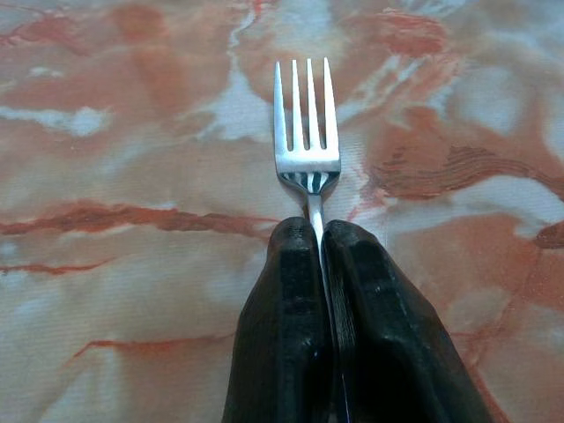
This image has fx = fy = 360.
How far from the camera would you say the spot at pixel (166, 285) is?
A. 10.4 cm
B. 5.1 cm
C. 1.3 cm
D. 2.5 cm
A. 10.4 cm

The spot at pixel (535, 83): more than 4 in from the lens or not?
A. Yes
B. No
A. Yes

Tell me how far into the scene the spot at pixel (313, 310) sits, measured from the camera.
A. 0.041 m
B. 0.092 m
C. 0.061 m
C. 0.061 m

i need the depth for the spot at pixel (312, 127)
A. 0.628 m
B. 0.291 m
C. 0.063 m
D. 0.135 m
D. 0.135 m

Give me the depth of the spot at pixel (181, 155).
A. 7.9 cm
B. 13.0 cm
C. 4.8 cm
B. 13.0 cm

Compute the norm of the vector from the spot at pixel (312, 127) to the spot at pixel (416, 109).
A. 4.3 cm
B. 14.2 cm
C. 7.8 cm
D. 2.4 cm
A. 4.3 cm

